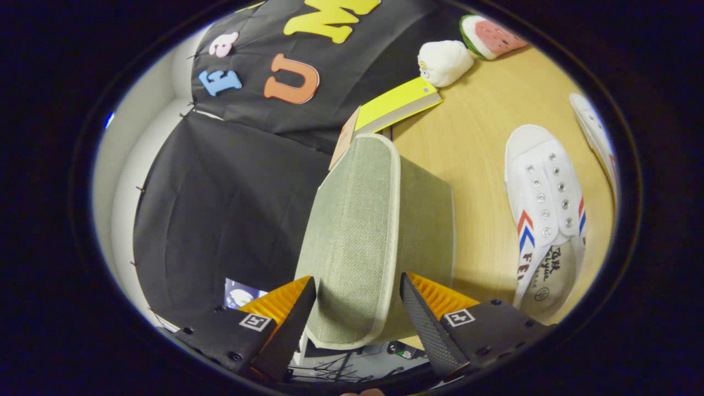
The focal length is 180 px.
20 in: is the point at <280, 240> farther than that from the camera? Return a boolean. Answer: True
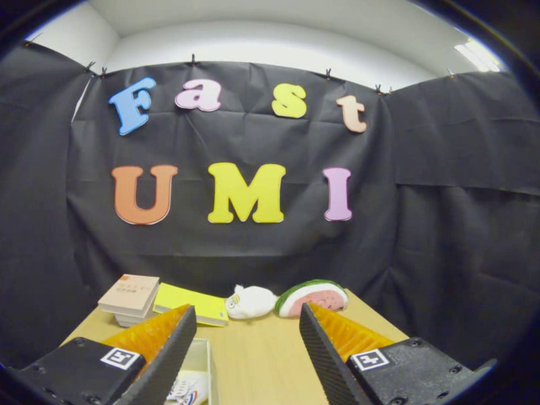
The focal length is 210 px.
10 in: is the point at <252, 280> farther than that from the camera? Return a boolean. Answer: True
